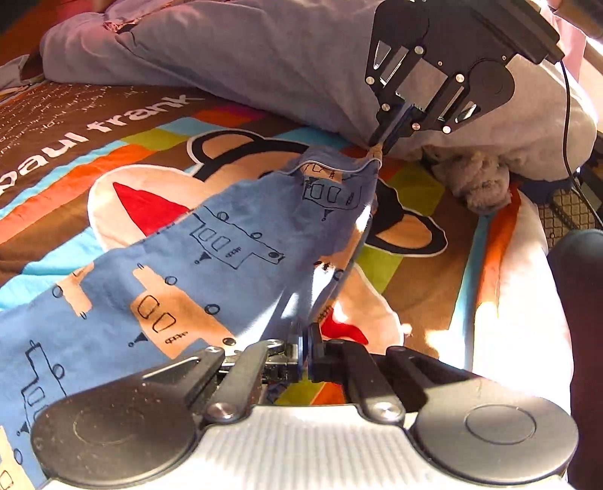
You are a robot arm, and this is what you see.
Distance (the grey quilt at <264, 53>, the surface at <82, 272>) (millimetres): 365
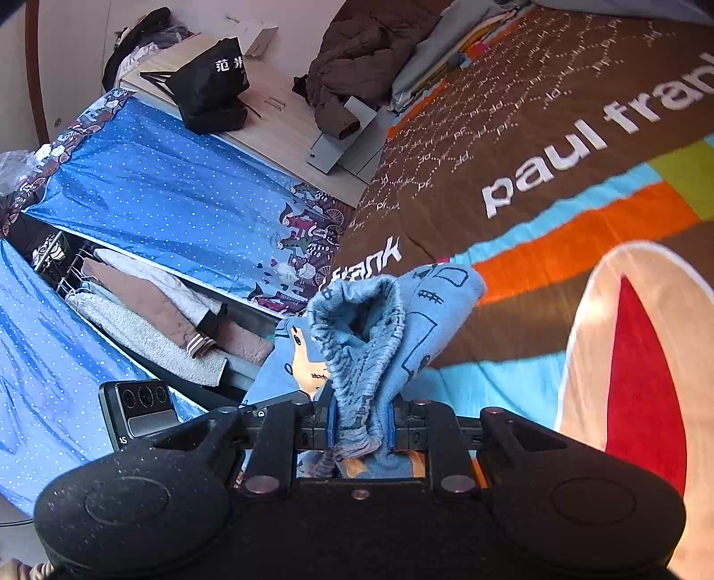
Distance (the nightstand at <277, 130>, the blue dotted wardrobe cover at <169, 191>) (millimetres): 671
